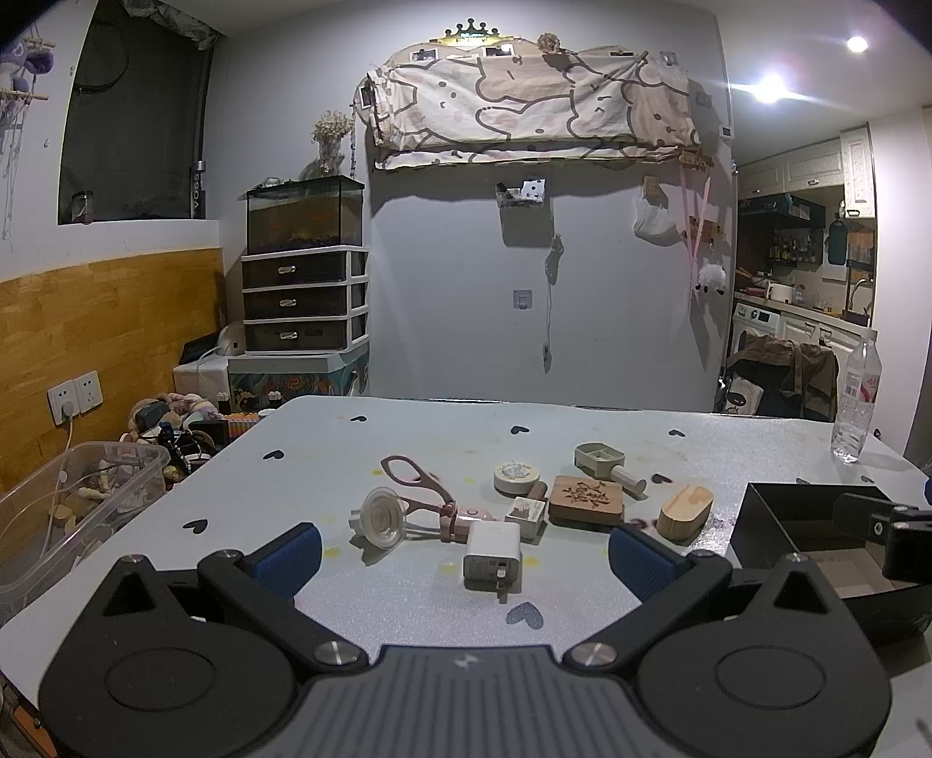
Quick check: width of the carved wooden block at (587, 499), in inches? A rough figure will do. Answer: 3 in
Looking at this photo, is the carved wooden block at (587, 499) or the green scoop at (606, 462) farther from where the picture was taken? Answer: The green scoop is farther.
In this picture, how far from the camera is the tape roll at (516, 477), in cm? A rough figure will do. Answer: Roughly 48 cm from the viewpoint.
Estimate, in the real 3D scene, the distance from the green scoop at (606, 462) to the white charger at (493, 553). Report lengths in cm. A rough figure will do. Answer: I get 23 cm.
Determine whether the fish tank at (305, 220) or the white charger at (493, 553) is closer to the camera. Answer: The white charger is nearer the lens.
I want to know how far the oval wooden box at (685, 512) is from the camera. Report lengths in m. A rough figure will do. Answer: The depth is 0.39 m.
